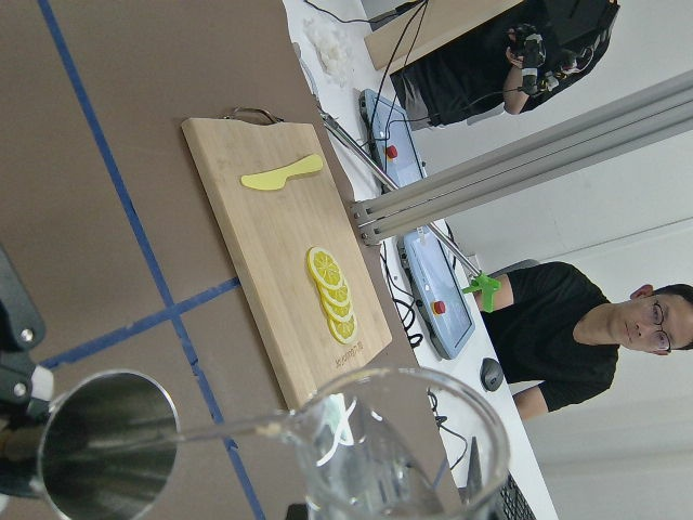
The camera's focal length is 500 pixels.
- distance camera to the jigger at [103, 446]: 0.18 m
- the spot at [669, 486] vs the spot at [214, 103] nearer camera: The spot at [214, 103]
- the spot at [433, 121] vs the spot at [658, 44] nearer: The spot at [433, 121]
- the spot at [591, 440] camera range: 2.46 m
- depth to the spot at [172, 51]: 0.54 m
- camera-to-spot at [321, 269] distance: 0.61 m
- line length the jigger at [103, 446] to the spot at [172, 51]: 0.47 m
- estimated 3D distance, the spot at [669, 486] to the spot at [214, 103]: 2.36 m
